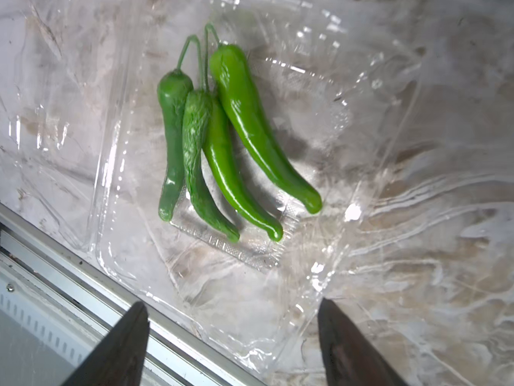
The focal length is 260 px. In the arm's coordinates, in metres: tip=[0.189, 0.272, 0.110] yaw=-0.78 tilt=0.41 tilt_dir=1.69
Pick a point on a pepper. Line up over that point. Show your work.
Pepper: pixel (176, 85)
Going straight down, the gripper lands at: (274, 226)
Gap right in the picture ≈ -0.051 m
Gap up in the picture ≈ 0.082 m
Picture right, in the arm's axes = (cos(yaw), sin(yaw)) = (cos(-0.78), sin(-0.78)) = (0.711, -0.703)
Picture up, in the arm's axes = (-sin(yaw), cos(yaw)) = (0.703, 0.711)
Move = gap right × picture right + gap up × picture up = -0.051 × (0.711, -0.703) + 0.082 × (0.703, 0.711) = (0.021, 0.094) m
New position = tip + move = (0.189, 0.272) + (0.021, 0.094) = (0.210, 0.366) m
Distance to move = √(0.021² + 0.094²) = 0.096 m
Lined up to begin with (within 0.02 m)? 0.096 ≥ 0.02, so no
